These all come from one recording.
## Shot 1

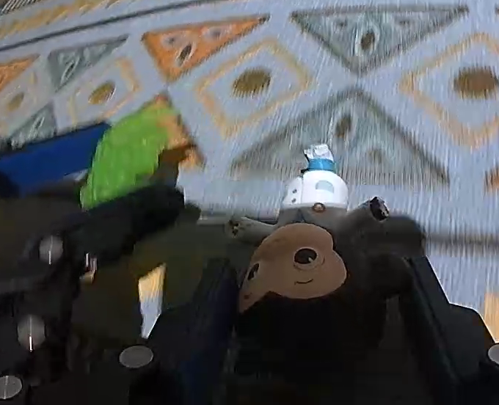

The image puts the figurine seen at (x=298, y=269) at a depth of 109 millimetres.
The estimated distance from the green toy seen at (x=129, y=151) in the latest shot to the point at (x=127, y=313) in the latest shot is 67 millimetres.
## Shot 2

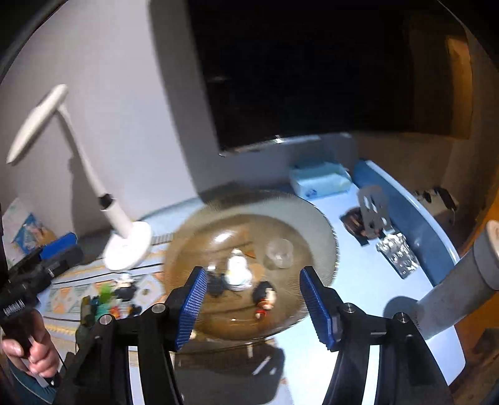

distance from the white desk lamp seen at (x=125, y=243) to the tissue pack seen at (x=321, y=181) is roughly 497 millimetres
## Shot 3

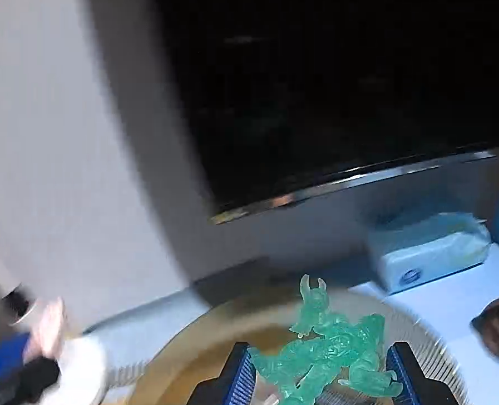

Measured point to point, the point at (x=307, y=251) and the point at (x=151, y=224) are 198 millimetres apart.
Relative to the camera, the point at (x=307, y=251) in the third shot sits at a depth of 429 millimetres.
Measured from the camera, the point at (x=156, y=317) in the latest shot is 436 millimetres away.
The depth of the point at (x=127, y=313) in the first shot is 176 millimetres.
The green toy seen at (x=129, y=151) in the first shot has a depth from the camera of 151 millimetres.
